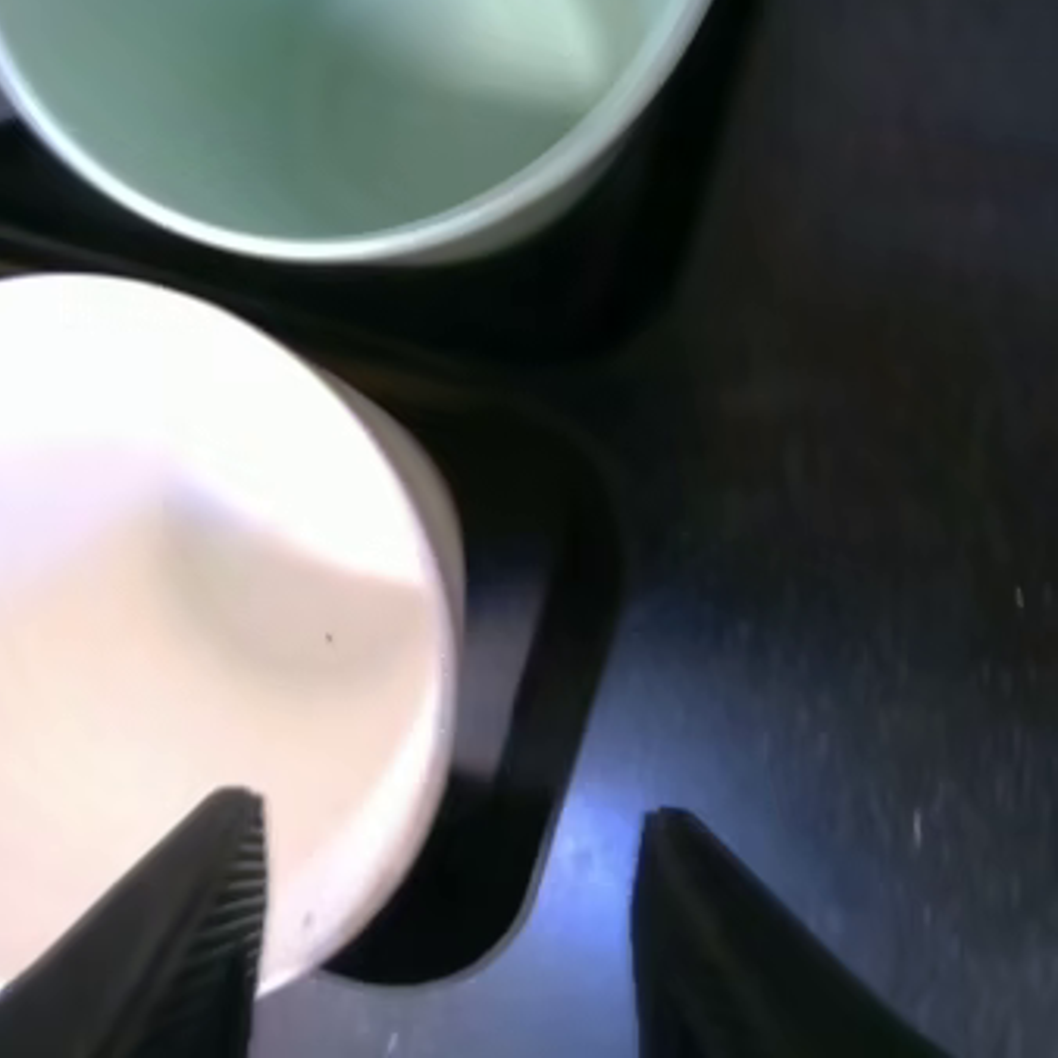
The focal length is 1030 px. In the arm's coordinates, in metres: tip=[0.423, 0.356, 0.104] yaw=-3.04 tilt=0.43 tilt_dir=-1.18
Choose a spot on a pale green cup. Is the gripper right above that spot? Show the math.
Pale green cup: pixel (339, 73)
Going straight down, the gripper lands at: (525, 636)
Error right in the image: about -0.036 m
Error up in the image: about 0.099 m
Image right, in the arm's axes = (cos(yaw), sin(yaw)) = (cos(-3.04), sin(-3.04)) = (-0.995, -0.101)
Image up, in the arm's axes = (-sin(yaw), cos(yaw)) = (0.101, -0.995)
Move = error right * image right + error up * image up = -0.036 * (-0.995, -0.101) + 0.099 * (0.101, -0.995) = (0.046, -0.095) m
New position = tip + move = (0.423, 0.356) + (0.046, -0.095) = (0.469, 0.261) m
Distance to move = sqrt(0.046^2 + (-0.095)^2) = 0.106 m
Lined up (within 0.02 m)? 0.106 >= 0.02, so no
